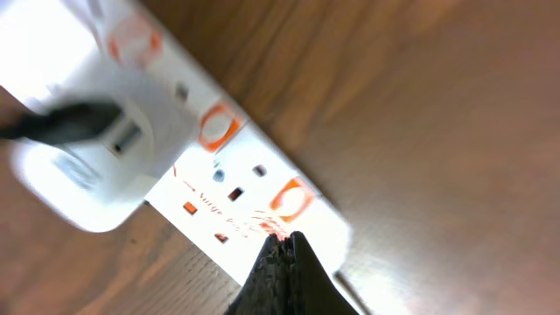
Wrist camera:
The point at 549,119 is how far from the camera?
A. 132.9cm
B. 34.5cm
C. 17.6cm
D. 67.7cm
C
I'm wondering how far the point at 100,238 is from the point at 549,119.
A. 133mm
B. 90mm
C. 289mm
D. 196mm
C
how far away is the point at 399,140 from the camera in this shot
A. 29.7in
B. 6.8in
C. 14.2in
B
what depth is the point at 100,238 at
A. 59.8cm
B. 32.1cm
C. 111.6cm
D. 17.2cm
D
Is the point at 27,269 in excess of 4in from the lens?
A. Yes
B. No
A
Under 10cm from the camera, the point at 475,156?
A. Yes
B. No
B
